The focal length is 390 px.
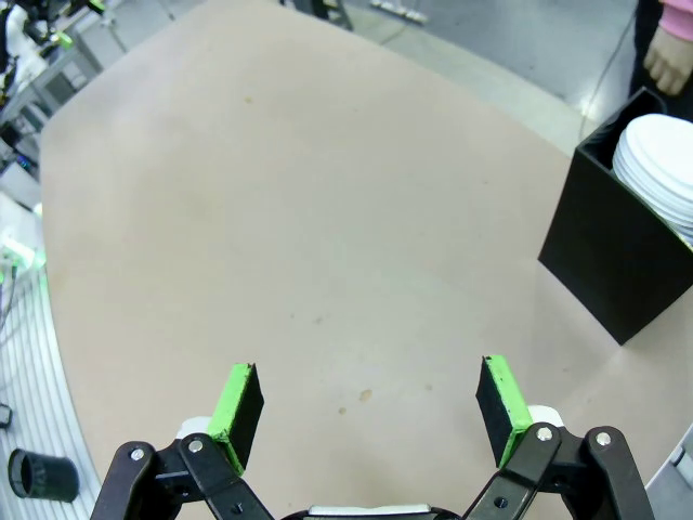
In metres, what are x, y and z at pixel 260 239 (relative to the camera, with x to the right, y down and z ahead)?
(-0.089, -0.029, 0.402)

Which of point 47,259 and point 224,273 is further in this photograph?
point 47,259

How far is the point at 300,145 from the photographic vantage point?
0.452 meters

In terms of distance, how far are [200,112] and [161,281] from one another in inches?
11.30

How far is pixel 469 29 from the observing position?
187.4 centimetres

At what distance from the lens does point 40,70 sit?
1432mm

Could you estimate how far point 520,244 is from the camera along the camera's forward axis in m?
0.335

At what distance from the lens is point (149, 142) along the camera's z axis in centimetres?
54.4

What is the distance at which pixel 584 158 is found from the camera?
0.661ft

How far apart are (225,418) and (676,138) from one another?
298 mm

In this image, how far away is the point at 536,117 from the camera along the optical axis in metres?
1.480

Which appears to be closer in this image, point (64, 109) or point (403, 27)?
point (64, 109)

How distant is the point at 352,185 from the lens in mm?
406

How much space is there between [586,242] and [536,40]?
6.914ft

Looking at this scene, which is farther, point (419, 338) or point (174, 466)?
point (419, 338)

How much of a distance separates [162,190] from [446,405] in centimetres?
42.9

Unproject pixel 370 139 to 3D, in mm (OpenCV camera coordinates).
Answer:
(27, -147, 432)

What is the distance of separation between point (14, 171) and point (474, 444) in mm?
2658

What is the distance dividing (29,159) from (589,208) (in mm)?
2701

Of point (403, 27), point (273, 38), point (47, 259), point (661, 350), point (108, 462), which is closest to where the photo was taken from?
point (661, 350)

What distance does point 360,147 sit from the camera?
42.9 cm

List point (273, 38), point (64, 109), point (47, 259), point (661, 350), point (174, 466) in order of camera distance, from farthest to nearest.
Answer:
point (64, 109), point (273, 38), point (47, 259), point (661, 350), point (174, 466)

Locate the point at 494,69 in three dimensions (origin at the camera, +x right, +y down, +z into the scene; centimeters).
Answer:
(72.3, -97.2, 167.2)
